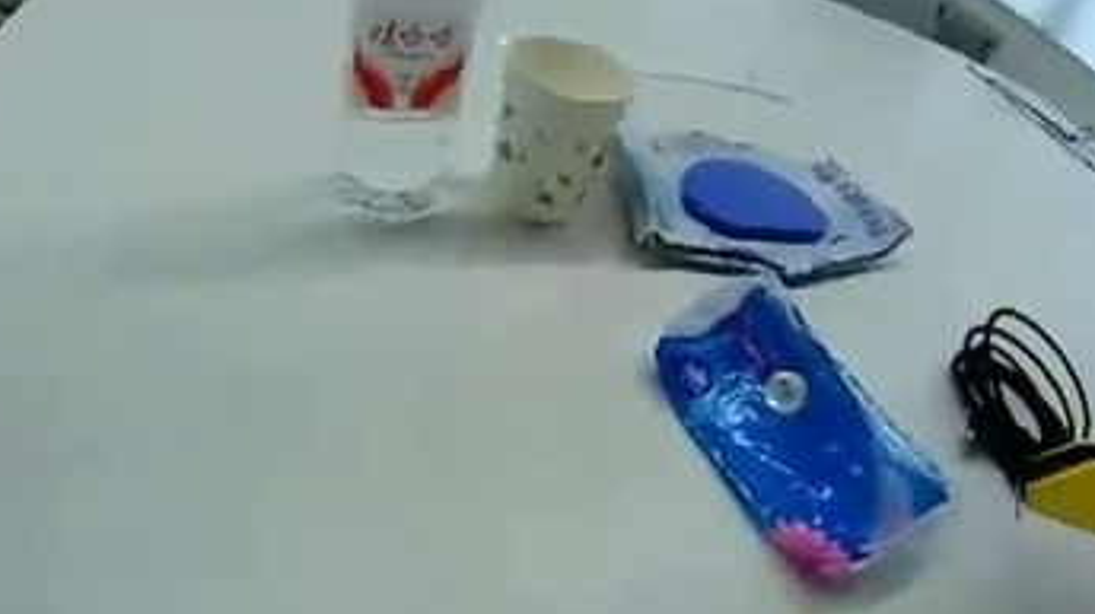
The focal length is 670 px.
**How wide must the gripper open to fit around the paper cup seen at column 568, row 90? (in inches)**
roughly 2.1 inches

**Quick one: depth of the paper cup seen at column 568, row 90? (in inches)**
11.9 inches or so.

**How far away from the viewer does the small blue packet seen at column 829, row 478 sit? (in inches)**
About 10.1 inches from the camera.

